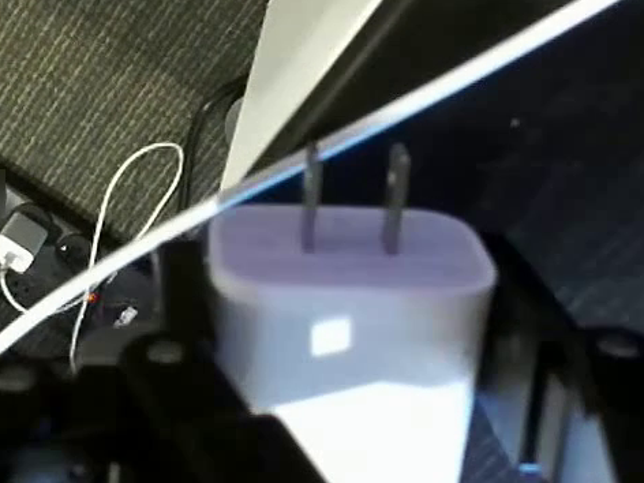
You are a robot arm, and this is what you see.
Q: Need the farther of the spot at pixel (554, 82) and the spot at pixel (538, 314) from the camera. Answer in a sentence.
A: Between the spot at pixel (554, 82) and the spot at pixel (538, 314), the one lying at greater depth is the spot at pixel (554, 82).
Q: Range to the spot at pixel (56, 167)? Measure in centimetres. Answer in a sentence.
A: Looking through the camera, the spot at pixel (56, 167) is about 99 cm away.
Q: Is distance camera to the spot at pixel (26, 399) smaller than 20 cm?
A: Yes
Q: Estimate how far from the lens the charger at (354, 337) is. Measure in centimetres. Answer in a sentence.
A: Along the camera's viewing axis, the charger at (354, 337) is 15 cm out.
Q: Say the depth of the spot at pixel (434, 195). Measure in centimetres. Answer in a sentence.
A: Seen from the camera, the spot at pixel (434, 195) lies at a depth of 18 cm.
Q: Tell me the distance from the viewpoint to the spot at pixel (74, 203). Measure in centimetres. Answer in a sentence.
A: The spot at pixel (74, 203) appears at a camera distance of 101 cm.
